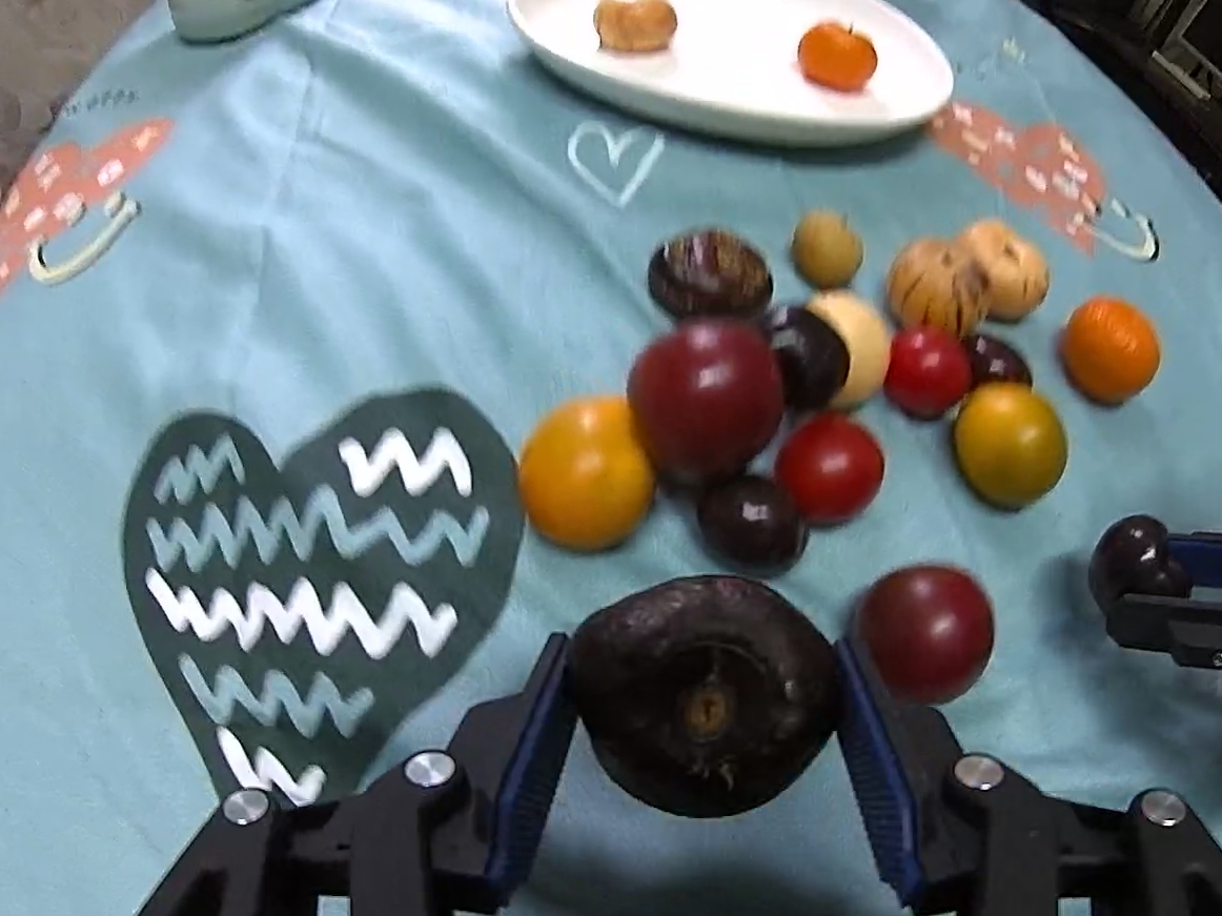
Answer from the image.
Assuming they are the same real size, which would fill more of this camera's frame, the wrinkled dark fruit at (x=705, y=690) or the tan round fruit at (x=862, y=329)?
the wrinkled dark fruit
If the blue patterned cloth at (x=203, y=482) were pushed a little toward the right edge of the frame, would it get farther from the centre?
no
If an object at the centre and the tan round fruit at (x=862, y=329) were listed from right to left, would the tan round fruit at (x=862, y=329) be listed after or before the centre object?
before
